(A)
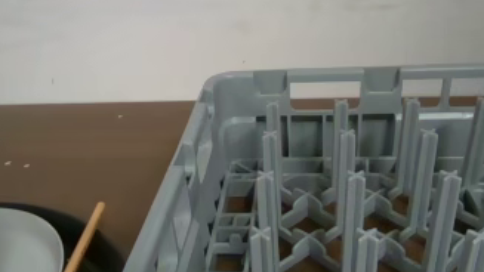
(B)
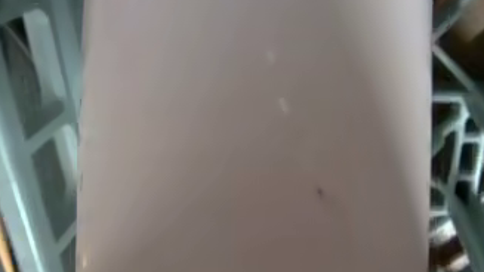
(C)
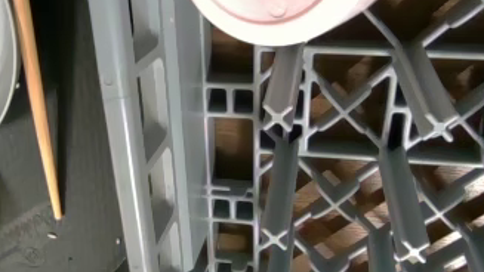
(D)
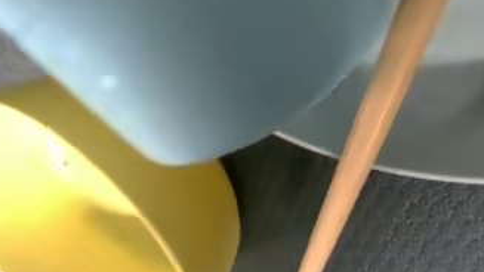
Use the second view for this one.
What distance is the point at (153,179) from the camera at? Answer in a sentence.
The point at (153,179) sits 2.6 in from the camera.
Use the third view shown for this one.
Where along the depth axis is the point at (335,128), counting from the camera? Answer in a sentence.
Judging by eye, the point at (335,128) is 9.9 in from the camera.
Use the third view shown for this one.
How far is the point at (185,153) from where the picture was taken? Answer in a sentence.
The camera sees the point at (185,153) at a depth of 8.7 in.
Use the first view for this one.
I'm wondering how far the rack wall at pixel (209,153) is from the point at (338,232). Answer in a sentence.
Measured in 3D, the distance from the point at (338,232) to the rack wall at pixel (209,153) is 4.5 in.
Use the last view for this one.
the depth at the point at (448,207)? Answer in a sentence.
From the lens, the point at (448,207) is about 5.2 in away.
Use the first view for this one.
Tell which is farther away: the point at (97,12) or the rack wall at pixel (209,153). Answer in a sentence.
Depth comparison of the point at (97,12) and the rack wall at pixel (209,153): the farther is the point at (97,12).
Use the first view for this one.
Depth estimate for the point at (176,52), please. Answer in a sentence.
The camera is separated from the point at (176,52) by 24.6 in.
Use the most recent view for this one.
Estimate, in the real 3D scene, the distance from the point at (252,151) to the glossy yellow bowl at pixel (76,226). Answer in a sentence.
A straight line from the point at (252,151) to the glossy yellow bowl at pixel (76,226) would be 4.1 in long.
